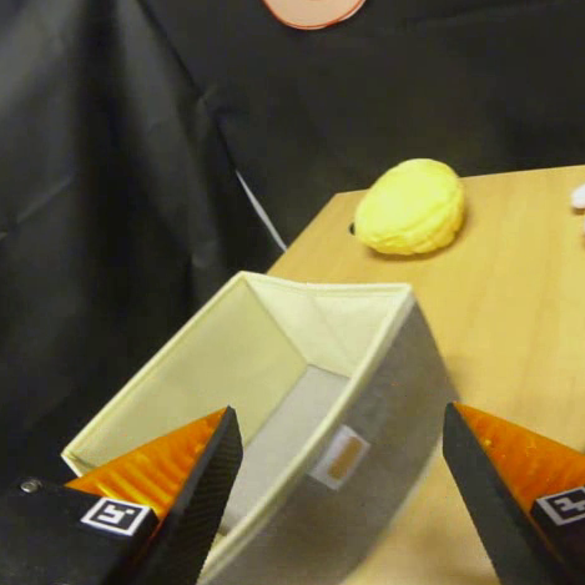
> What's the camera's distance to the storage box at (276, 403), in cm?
40.2 centimeters.
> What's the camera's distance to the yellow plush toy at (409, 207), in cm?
52.9 centimeters.
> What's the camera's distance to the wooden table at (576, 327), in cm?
34.7 centimeters.
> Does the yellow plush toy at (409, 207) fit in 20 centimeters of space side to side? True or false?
true
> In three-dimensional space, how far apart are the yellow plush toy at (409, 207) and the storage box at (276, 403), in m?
About 0.322 meters apart.
